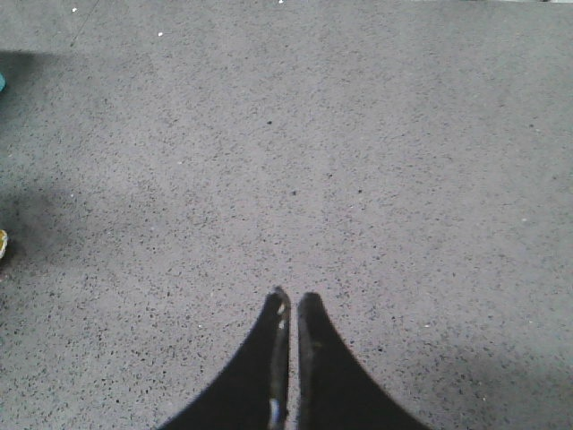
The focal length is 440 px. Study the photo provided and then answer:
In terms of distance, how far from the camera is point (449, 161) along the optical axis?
407 mm

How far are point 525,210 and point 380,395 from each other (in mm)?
354

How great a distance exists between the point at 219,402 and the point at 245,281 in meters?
0.29

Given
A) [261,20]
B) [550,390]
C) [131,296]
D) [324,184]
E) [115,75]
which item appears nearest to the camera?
[550,390]

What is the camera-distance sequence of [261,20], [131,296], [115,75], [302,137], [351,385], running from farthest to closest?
[261,20]
[115,75]
[302,137]
[131,296]
[351,385]

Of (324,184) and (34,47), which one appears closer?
(324,184)

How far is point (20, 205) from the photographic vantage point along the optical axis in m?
0.42

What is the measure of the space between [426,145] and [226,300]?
235 millimetres

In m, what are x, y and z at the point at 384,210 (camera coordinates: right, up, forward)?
(0.083, -0.004, 0.384)

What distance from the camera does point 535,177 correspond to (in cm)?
39.0

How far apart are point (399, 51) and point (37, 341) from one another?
1.475 feet

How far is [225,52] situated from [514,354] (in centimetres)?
42.1

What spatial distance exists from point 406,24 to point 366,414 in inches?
20.79

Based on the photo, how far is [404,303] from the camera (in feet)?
1.11

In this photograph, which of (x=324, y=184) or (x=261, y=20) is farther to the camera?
(x=261, y=20)

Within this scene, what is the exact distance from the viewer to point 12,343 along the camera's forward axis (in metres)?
0.34

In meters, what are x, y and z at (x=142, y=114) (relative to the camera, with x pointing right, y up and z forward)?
(-0.157, 0.098, 0.472)

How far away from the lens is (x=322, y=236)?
0.38 m

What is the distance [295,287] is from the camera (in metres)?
0.35

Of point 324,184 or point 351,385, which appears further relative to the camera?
point 324,184

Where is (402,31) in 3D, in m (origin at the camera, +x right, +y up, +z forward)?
(0.131, 0.201, 0.512)

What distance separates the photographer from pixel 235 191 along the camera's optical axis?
40.7cm

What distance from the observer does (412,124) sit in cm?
43.5
